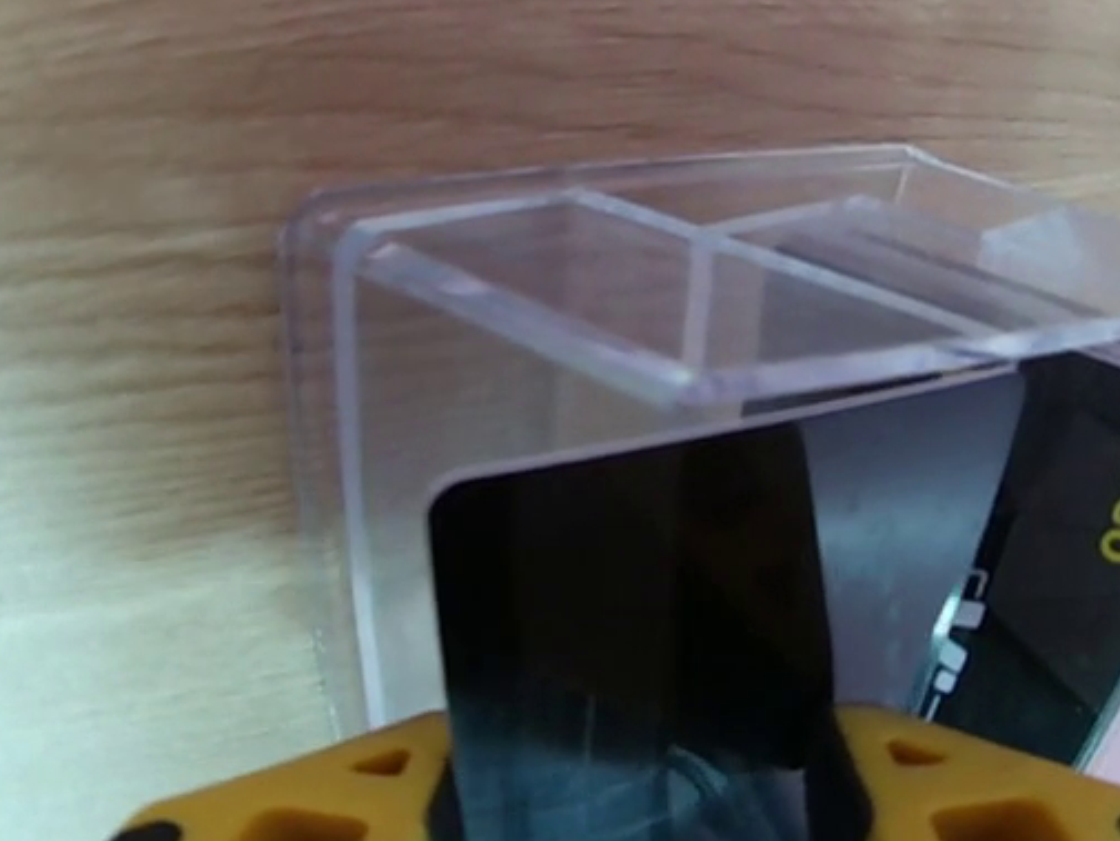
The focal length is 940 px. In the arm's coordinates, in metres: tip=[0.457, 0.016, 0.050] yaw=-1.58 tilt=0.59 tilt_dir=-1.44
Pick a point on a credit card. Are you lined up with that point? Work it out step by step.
Credit card: at (628, 633)
Spot straight below the gripper: (660, 750)
Gap right in the image ≈ -0.007 m
Gap up in the image ≈ 0.025 m
Image right, in the arm's axes = (cos(yaw), sin(yaw)) = (cos(-1.58), sin(-1.58)) = (-0.009, -1.000)
Image up, in the arm's axes = (-sin(yaw), cos(yaw)) = (1.000, -0.009)
Move = gap right × image right + gap up × image up = -0.007 × (-0.009, -1.000) + 0.025 × (1.000, -0.009) = (0.025, 0.007) m
New position = tip + move = (0.457, 0.016) + (0.025, 0.007) = (0.482, 0.023) m
Length of the move = √(0.025² + 0.007²) = 0.026 m
Lined up (within 0.02 m)? 0.026 ≥ 0.02, so no
